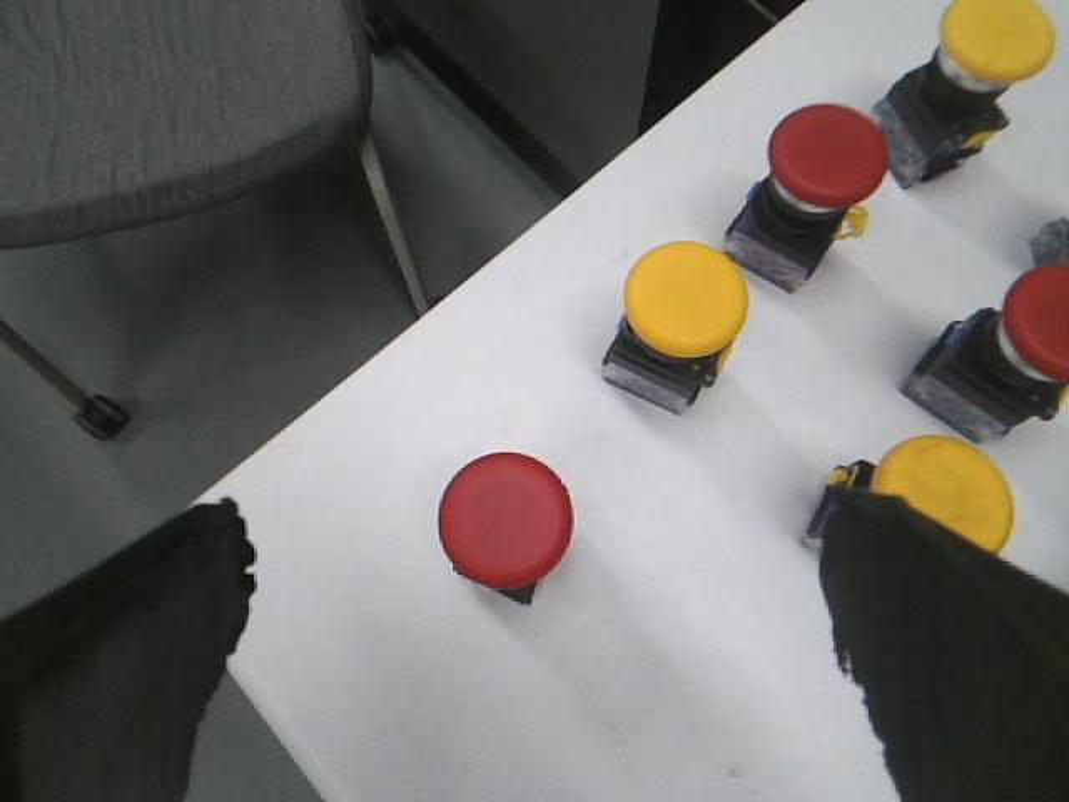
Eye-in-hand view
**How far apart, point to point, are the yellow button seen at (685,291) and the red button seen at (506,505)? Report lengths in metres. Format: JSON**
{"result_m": 0.084}

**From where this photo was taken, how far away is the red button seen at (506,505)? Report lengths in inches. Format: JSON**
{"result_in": 9.1}

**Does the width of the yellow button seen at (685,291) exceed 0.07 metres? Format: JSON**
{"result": false}

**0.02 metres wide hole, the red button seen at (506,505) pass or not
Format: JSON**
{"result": false}

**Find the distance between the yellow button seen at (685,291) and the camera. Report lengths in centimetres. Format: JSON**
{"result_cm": 24.9}

